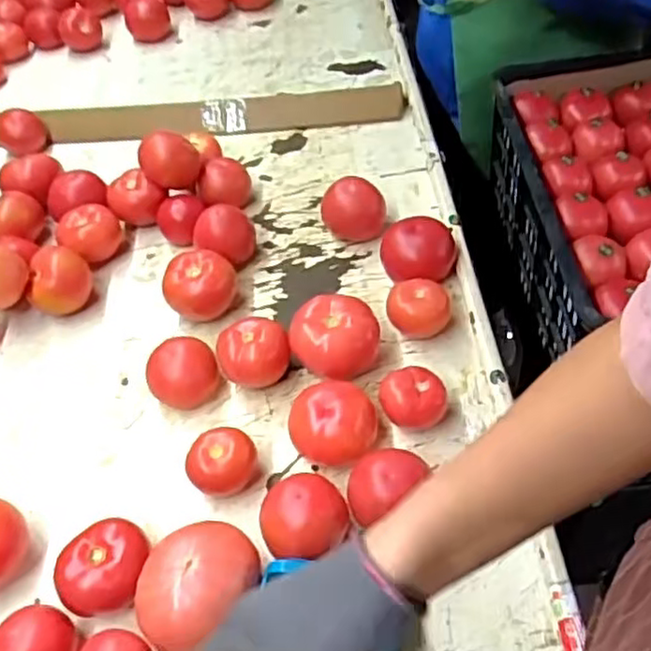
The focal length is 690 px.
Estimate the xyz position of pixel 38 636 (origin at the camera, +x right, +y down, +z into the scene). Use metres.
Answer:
(-0.209, 0.229, 0.535)

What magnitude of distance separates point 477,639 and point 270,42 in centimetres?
96.2

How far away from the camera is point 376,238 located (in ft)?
2.683

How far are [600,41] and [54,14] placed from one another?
877mm

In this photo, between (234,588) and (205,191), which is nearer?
(234,588)

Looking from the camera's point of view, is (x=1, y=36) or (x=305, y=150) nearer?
(x=305, y=150)

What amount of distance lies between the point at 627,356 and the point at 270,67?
2.911ft

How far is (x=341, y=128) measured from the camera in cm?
95.2

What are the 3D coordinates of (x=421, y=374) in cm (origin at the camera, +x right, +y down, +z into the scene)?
(9.0, 4.5, 63.7)

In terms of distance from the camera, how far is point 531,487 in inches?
14.13

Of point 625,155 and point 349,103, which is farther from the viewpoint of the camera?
point 349,103

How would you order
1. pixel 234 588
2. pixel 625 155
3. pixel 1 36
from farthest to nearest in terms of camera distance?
1. pixel 1 36
2. pixel 625 155
3. pixel 234 588

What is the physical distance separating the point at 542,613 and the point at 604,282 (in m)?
0.364

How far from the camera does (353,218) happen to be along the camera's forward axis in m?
0.802

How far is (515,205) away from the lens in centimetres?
93.6

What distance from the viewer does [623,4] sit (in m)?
0.810

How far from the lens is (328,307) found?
0.676 metres

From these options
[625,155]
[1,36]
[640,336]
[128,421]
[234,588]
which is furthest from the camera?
[1,36]

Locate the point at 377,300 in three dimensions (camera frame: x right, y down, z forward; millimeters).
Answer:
(58, -28, 758)

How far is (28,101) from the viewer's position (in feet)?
3.872

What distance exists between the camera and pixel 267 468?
64.3cm

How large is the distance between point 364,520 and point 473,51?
0.705m

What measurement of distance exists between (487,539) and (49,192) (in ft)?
2.386
